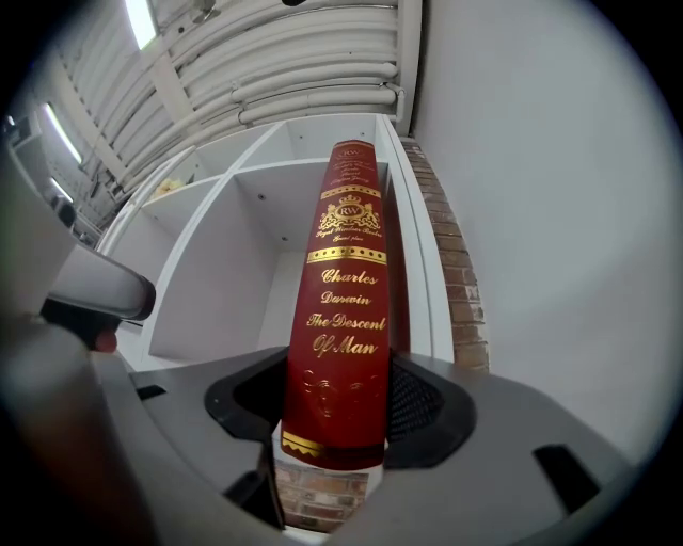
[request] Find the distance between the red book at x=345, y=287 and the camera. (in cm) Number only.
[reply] 8.1
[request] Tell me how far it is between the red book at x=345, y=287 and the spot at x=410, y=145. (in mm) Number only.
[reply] 1202
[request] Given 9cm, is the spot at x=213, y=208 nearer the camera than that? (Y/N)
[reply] N
